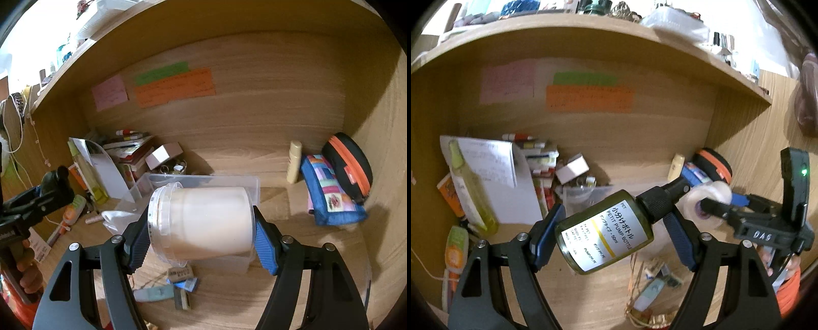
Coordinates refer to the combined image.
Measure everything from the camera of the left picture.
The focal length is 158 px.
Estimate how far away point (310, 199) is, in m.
0.262
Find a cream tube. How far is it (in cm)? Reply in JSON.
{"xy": [294, 162], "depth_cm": 30.1}
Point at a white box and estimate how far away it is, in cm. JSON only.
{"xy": [163, 155], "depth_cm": 36.1}
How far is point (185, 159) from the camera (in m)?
0.440
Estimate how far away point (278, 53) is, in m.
0.228
